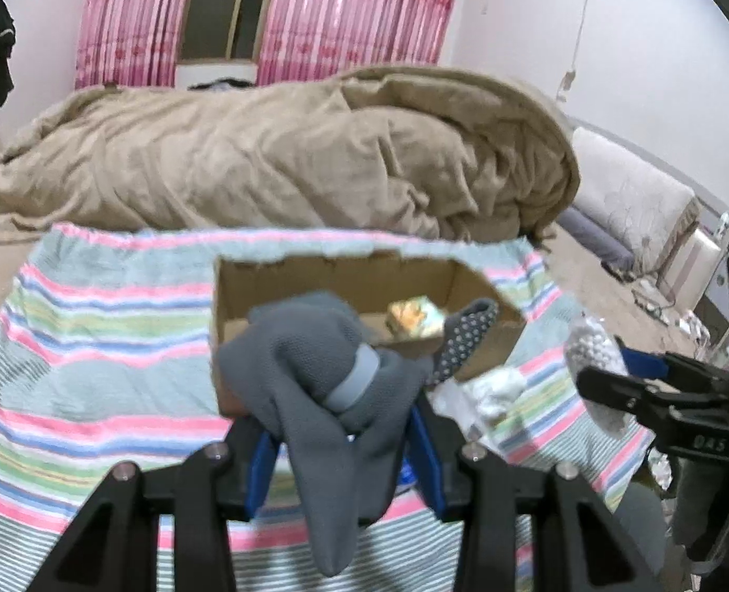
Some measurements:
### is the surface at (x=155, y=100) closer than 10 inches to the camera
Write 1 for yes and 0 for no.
0

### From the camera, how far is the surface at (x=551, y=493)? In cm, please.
5.9 centimeters

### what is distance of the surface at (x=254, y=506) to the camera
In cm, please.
6.2 centimeters

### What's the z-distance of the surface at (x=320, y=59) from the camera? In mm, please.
2108 millimeters

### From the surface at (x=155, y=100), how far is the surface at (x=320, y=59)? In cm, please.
221.0 centimeters

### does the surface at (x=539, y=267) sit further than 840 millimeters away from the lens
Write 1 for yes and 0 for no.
0

